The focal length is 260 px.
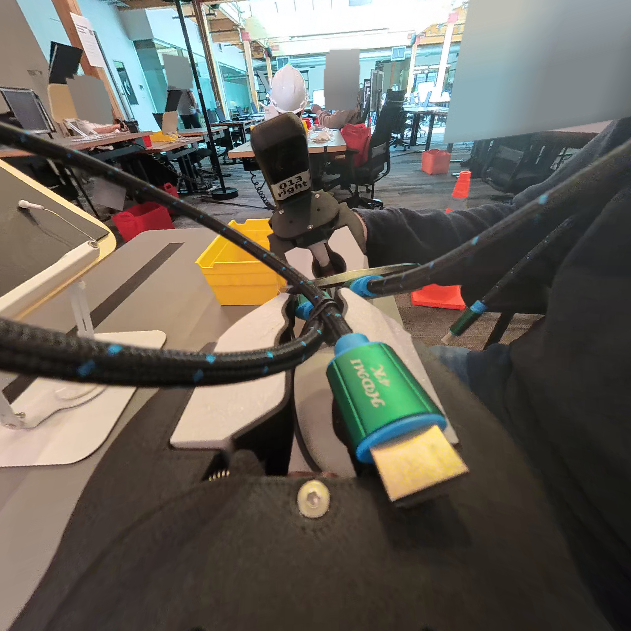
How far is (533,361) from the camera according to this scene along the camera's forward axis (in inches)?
11.11

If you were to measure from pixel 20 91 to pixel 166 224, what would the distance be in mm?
1488

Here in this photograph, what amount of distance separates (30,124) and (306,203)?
11.978 feet

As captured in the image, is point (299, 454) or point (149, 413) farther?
point (299, 454)

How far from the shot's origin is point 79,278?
34.8cm

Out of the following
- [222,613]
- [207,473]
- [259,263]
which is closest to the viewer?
[222,613]

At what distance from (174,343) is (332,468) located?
0.333 meters

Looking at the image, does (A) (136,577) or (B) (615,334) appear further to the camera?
(B) (615,334)

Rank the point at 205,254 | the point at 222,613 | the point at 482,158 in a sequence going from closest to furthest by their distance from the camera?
1. the point at 222,613
2. the point at 205,254
3. the point at 482,158

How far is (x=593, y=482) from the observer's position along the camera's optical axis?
21.2 cm

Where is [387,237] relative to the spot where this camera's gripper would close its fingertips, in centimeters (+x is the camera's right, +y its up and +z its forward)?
(9.5, 9.2, 20.5)

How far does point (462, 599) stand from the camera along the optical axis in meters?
0.038

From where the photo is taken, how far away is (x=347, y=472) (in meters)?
0.285

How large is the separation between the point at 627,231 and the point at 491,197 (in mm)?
3455

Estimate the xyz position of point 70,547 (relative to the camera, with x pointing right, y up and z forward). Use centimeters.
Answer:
(-4.3, -4.1, 4.7)

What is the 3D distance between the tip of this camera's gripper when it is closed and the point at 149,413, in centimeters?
9.3

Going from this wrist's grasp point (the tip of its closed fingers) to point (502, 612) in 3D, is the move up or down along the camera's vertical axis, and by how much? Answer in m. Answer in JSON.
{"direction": "down", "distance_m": 0.052}

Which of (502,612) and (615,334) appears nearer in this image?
(502,612)

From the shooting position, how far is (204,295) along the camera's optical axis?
567mm

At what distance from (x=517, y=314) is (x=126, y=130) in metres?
3.480

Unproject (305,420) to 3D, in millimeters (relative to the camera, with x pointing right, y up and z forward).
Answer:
(-13, -132, 333)

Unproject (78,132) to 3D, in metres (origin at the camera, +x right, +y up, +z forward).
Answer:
(-1.867, 1.436, 2.082)

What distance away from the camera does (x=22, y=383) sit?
0.405 metres

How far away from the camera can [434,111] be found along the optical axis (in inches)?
161.72

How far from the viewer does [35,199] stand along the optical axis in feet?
1.177

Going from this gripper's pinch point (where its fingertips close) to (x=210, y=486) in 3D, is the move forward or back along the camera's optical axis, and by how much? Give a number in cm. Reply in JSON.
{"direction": "back", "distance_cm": 9.2}

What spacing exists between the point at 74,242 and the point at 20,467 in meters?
0.281
